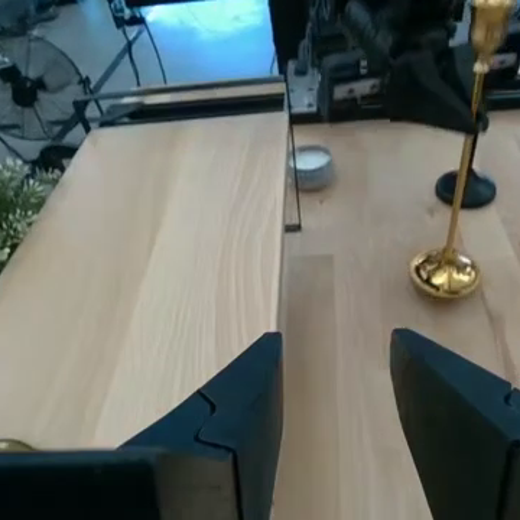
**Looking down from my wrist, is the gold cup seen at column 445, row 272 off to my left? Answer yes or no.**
No.

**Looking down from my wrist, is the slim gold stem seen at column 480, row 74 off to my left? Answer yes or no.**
No.

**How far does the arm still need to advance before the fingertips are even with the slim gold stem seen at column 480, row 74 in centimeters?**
24.2

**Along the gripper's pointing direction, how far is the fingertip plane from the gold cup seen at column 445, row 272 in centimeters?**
32.4

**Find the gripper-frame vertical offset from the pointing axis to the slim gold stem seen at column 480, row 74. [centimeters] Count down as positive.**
-6.9

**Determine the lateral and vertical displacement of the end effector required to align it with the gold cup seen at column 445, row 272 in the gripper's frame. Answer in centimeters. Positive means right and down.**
(13.8, 10.5)

